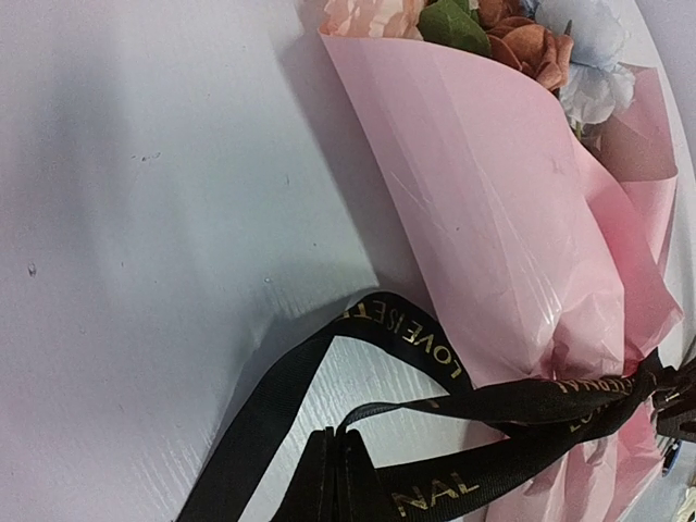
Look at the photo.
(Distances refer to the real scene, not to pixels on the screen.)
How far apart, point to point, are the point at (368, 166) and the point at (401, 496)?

I'd say 5.2 in.

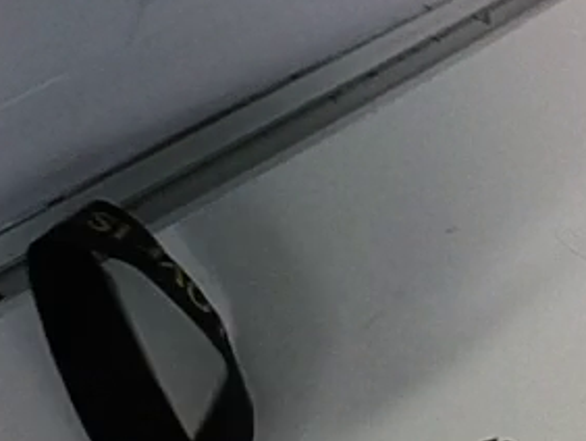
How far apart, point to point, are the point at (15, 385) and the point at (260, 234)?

I'd say 3.4 in.

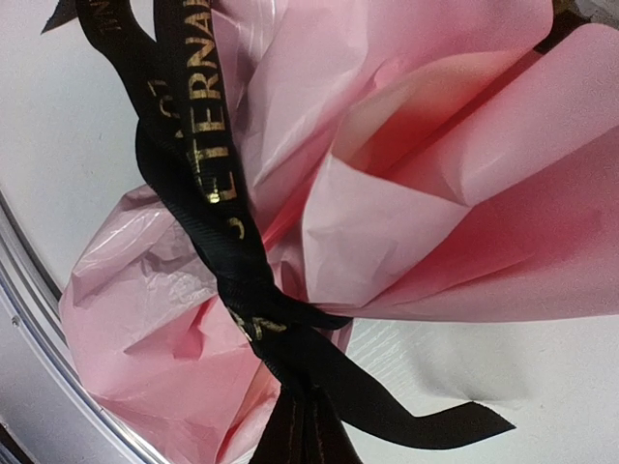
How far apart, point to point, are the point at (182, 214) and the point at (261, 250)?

I'd say 0.9 in.

